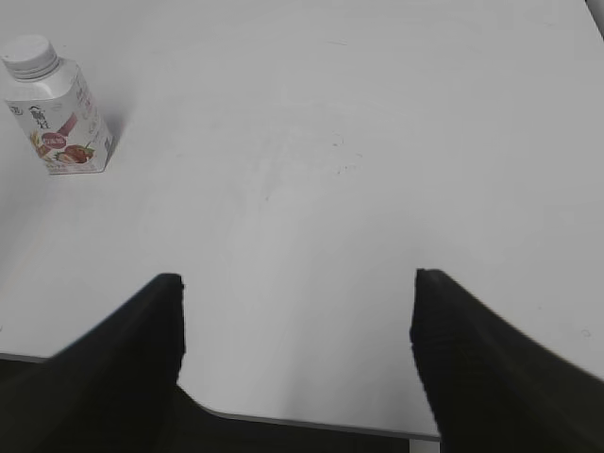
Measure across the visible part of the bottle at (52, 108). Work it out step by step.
Actual size ≈ 6.2 cm
Edge pixels: (22, 128), (87, 86)
Apparent size = √((87 − 22)² + (128 − 86)²) = 77 px
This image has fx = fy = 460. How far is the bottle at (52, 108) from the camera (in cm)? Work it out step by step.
Depth = focal length × actual size ÷ apparent size = 460 × 6.2 ÷ 77 = 37.0 cm
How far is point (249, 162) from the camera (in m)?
0.442
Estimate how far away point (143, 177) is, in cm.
43.5
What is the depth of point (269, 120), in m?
0.477
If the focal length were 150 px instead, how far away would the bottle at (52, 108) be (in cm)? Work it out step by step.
Depth = focal length × actual size ÷ apparent size = 150 × 6.2 ÷ 77 = 12.1 cm
